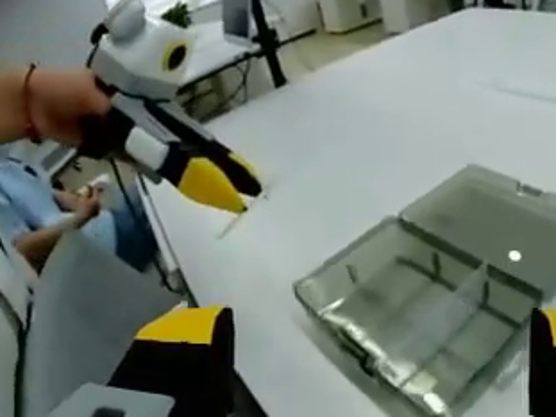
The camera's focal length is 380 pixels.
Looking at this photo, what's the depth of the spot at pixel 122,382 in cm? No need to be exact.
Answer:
Approximately 11 centimetres
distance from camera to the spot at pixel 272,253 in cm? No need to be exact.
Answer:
Approximately 43 centimetres
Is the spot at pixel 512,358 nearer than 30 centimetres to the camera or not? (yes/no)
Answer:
Yes
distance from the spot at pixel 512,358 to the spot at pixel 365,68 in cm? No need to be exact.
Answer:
Approximately 78 centimetres
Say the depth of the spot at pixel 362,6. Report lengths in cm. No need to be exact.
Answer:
Approximately 448 centimetres
